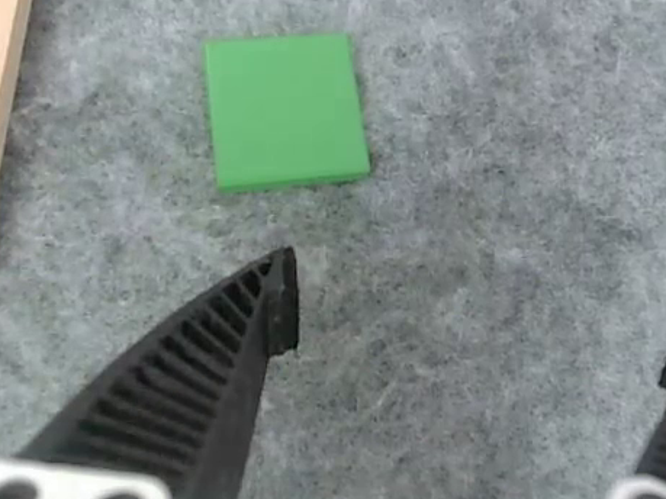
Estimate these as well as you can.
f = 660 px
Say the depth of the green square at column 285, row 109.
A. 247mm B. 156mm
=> B.
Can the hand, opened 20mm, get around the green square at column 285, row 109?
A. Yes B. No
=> B.
